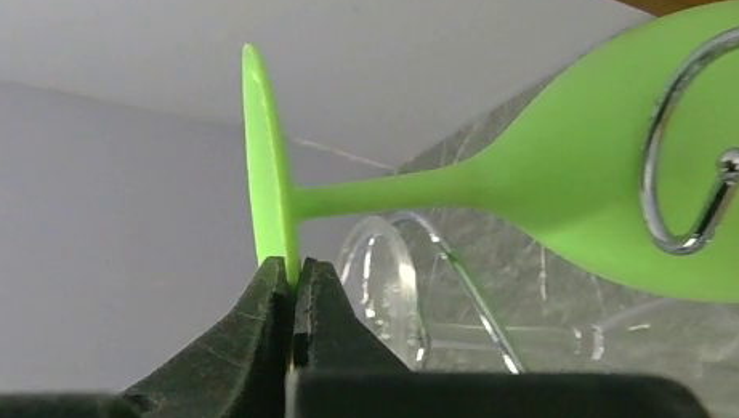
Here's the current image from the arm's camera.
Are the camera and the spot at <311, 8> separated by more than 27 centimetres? yes
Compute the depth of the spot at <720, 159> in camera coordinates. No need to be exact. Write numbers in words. fifteen centimetres
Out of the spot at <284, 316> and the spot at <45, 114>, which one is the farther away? the spot at <45, 114>
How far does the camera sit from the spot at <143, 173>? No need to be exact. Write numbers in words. eighty-two centimetres
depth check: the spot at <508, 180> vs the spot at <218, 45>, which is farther the spot at <218, 45>
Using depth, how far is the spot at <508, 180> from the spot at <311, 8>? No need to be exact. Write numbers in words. fifty centimetres
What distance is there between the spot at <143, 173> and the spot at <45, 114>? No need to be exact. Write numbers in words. thirteen centimetres
